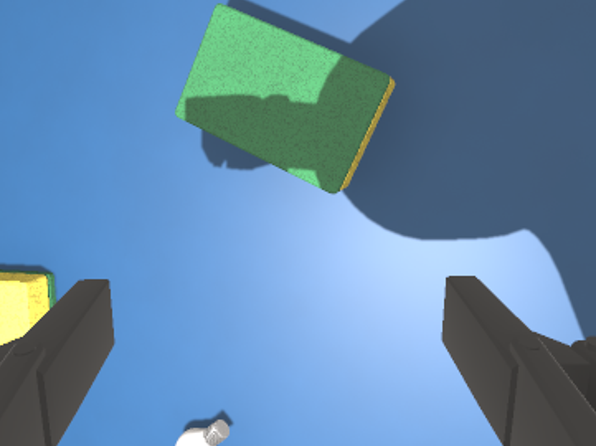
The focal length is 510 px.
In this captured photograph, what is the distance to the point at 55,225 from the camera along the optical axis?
0.360 m

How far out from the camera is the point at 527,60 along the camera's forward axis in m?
0.261

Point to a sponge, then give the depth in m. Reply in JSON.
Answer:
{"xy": [283, 98], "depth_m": 0.266}

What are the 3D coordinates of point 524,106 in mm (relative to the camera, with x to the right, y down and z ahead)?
(117, -61, 265)

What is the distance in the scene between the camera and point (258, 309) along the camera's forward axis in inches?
12.92

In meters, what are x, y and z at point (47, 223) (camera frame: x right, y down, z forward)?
(-0.178, -0.001, 0.361)

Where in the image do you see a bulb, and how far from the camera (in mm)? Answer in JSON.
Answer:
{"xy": [200, 445], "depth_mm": 334}

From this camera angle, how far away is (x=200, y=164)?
1.053 ft

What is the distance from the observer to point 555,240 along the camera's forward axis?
0.900 ft

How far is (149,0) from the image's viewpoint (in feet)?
1.018

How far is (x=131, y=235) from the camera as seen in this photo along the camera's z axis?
0.344 m

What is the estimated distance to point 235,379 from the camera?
0.342 m
